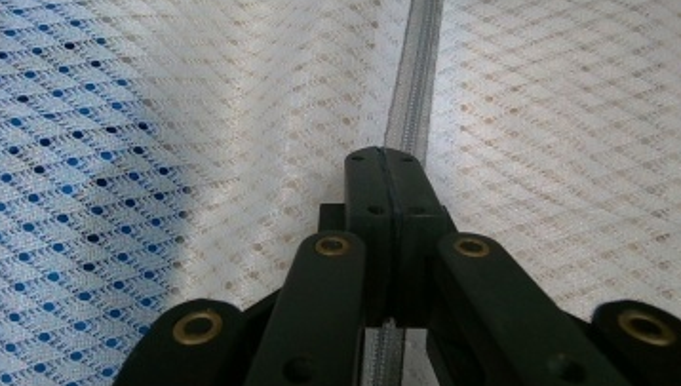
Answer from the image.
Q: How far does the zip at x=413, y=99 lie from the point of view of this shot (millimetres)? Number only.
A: 118
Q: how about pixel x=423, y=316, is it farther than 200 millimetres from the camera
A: No
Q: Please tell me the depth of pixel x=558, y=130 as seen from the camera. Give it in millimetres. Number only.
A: 114
